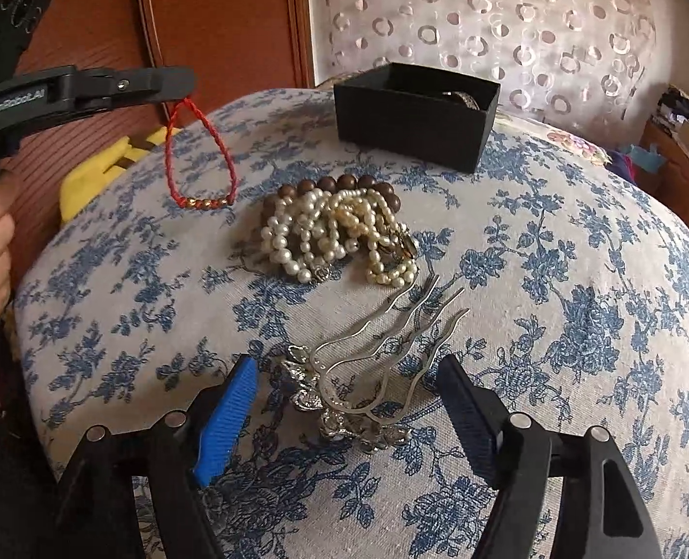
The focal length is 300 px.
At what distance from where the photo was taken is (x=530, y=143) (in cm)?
25.7

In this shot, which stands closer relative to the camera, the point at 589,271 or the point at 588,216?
the point at 589,271

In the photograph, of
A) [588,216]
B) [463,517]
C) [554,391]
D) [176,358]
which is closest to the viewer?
[463,517]

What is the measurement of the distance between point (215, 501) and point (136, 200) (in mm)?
269

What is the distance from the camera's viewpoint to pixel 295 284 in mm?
158

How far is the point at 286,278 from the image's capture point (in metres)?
0.161

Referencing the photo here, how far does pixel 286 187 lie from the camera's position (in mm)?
195

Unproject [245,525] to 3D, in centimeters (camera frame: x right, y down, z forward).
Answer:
(-4.0, 9.8, 8.4)

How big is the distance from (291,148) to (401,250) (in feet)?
0.548

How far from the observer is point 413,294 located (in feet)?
0.491

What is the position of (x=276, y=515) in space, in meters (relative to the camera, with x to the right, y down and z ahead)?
(-0.027, 0.092, 0.088)

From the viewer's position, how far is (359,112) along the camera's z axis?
22.4 centimetres

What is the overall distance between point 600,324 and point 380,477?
0.485ft

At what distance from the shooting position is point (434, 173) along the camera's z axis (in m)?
0.217

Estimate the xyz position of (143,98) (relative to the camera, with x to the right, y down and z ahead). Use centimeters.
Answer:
(-9.6, -8.6, 9.8)

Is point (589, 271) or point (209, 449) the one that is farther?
point (589, 271)

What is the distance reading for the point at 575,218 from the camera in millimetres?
182

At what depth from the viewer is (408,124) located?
0.211m

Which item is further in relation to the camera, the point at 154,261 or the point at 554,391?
the point at 154,261

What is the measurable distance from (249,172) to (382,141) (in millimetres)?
116

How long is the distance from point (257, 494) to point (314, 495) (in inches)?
0.92

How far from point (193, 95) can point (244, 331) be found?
999 millimetres

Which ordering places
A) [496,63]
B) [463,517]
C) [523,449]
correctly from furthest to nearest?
[496,63] → [463,517] → [523,449]
